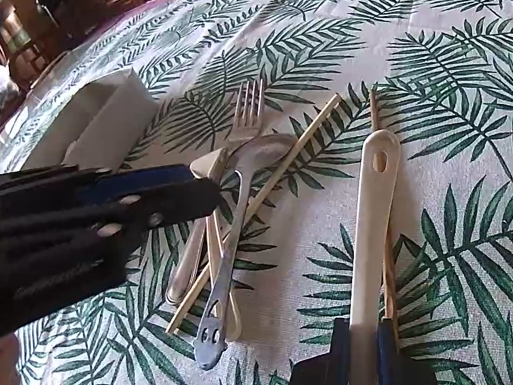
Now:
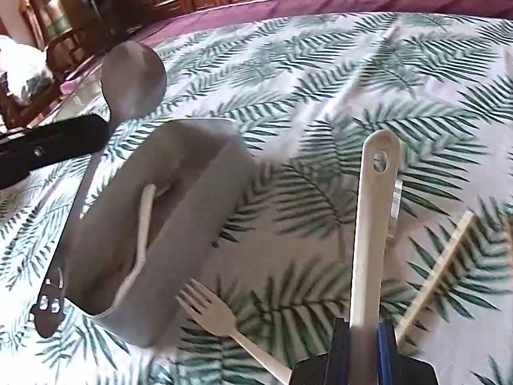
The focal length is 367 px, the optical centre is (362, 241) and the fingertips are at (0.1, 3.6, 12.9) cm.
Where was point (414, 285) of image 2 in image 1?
[269, 168]
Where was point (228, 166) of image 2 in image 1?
[125, 108]
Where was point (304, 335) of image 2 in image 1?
[169, 232]
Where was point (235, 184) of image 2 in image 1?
[135, 123]
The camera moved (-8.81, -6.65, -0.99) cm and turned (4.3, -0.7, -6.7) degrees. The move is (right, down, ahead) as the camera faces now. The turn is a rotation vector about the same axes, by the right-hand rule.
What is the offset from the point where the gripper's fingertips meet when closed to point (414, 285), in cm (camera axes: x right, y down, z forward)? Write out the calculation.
Match in image 1: (269, 168)
Lens distortion: small
With the camera's turn undone = (269, 168) rotated by (-4.3, 0.7, 6.7) degrees = (282, 186)
Disparity in x = 282 − 414 = -132 px
Pixels from centre = 282 − 362 = -80 px
Depth = (focal length × move right − pixels from centre × move ahead) / disparity = (367 × (-8.81) − (-80) × (-0.99)) / (-132) = (-3233.27 − 79.2) / (-132) = -3312.47 / (-132) = 25.1 cm
Right of the camera = (x − centre x) × depth / focal length = (414 − 362) × 25.1 / 367 = 3.6 cm
Down from the camera = (y − centre y) × depth / focal length = (285 − 241) × 25.1 / 367 = 3.0 cm
Offset = (right, down, depth) − fingertips = (3.6, 3.0, 25.1) − (0.1, 3.6, 12.9) = (3.5, -0.6, 12.2) cm
Between the fingers? no
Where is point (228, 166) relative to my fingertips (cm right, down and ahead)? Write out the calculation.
Match in image 1: (125, 108)
Lens distortion: too large to triangulate
Estimated depth ≈ 29.0 cm
Right of the camera ≈ -11.3 cm
Down from the camera ≈ -6.3 cm
Offset = (right, down, depth) − fingertips = (-11.3, -6.3, 29.0) − (0.1, 3.6, 12.9) = (-11.4, -9.9, 16.1) cm
Between the fingers? no
